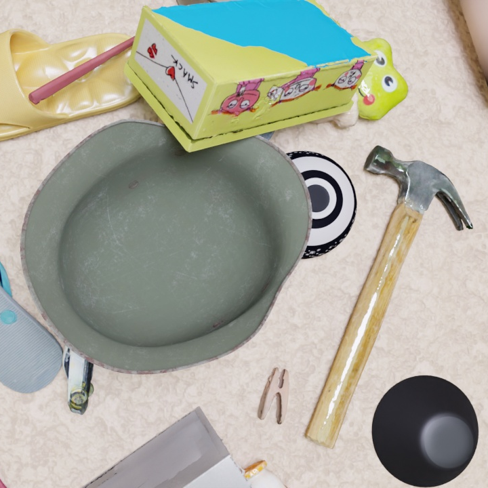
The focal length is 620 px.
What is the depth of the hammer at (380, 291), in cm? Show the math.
Edges: (392, 154), (327, 448)
Physical size across the line of sight ≈ 33.3 cm
Size in the image = √((392 - 327)² + (448 - 154)²) = 301 px
Depth = focal length · physical size / size in the image = 620 · 33.3 / 301 = 68.6 cm
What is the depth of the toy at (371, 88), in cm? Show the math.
Edges: (387, 40), (337, 126)
Physical size across the line of sight ≈ 11.0 cm
Size in the image = √((387 - 337)² + (126 - 40)²) = 99 px
Depth = focal length · physical size / size in the image = 620 · 11.0 / 99 = 68.9 cm
